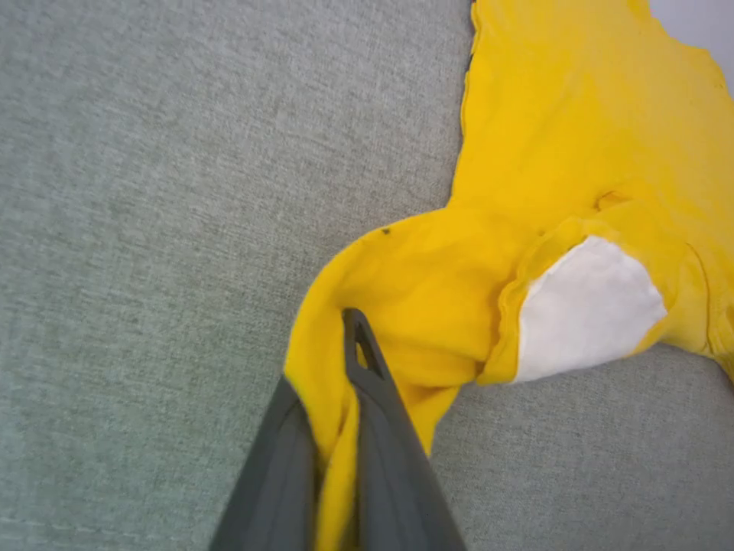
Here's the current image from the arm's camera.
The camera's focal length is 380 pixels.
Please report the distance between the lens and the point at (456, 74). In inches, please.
about 6.5in
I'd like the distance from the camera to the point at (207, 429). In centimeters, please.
about 10.8cm
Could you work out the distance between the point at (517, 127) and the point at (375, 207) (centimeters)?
about 8.4cm
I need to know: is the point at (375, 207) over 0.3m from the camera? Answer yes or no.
no
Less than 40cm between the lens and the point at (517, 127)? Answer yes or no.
yes
